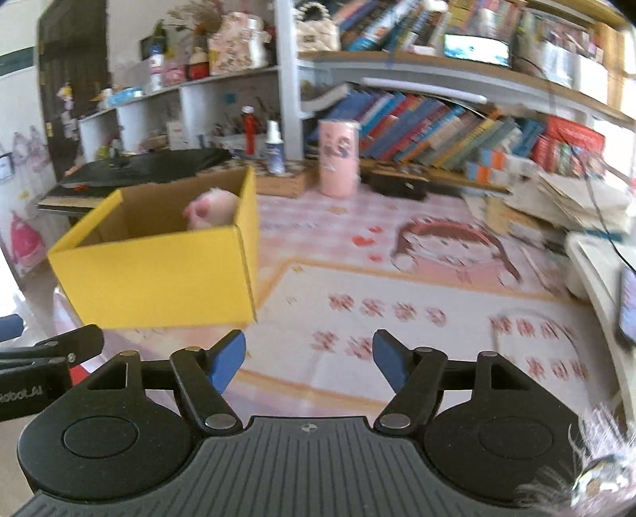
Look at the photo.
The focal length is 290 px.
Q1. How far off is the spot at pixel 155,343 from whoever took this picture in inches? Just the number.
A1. 11.3

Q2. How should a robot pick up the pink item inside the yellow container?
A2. Reach in from above and grip it gently, keeping clear of the container's walls.

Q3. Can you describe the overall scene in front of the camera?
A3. A table with a pink checked, cartoon-printed cover holds an open yellow box with a pink item inside and a pink cylindrical container. Behind it are shelves packed with books and various small items. Black gripper parts show along the bottom of the view.

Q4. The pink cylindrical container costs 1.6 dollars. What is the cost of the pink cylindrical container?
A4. 1.6 dollars

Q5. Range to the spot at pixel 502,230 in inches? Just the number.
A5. 18.1

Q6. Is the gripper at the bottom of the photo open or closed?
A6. The gripper is open, with a clear gap between its two fingers.

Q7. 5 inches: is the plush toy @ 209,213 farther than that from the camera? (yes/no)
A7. yes

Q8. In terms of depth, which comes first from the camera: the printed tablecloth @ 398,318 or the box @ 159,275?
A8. box

